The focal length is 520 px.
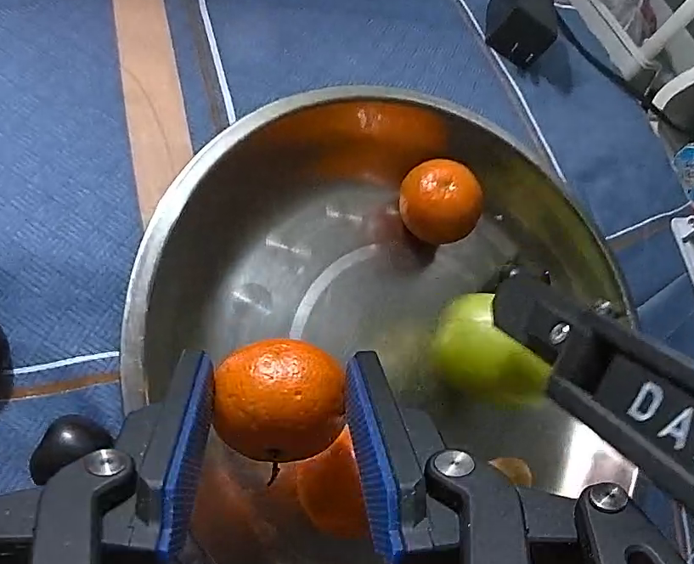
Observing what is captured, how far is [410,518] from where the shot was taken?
7.6 cm

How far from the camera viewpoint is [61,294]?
15.9cm

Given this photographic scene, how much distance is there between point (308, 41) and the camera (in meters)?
0.253

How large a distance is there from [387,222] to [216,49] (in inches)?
4.54

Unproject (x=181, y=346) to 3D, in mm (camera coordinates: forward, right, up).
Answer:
(162, -53, -21)

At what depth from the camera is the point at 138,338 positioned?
138 mm

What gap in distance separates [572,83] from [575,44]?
0.068 meters

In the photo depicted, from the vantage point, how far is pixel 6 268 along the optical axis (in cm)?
15.2

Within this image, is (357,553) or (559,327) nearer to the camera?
(559,327)

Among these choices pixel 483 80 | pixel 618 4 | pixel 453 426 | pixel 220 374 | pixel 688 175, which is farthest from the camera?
pixel 618 4

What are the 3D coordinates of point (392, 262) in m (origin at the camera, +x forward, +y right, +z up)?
(0.227, 0.020, 0.008)

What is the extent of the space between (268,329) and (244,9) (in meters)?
0.170

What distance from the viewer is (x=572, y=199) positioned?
0.248 m

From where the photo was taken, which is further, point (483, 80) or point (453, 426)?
point (483, 80)

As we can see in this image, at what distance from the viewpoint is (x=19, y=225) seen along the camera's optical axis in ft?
0.521

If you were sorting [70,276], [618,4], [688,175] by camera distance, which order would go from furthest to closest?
[618,4], [688,175], [70,276]

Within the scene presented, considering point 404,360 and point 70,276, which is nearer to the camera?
point 70,276

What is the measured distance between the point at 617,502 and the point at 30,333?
17.0 centimetres

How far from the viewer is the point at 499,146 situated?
0.240m

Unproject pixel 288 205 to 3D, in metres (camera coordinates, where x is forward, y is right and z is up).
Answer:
(0.209, -0.024, 0.031)

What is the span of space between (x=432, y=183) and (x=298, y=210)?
58 millimetres

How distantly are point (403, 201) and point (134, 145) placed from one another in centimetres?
11.5

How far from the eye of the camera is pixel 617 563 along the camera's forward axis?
2.43 inches
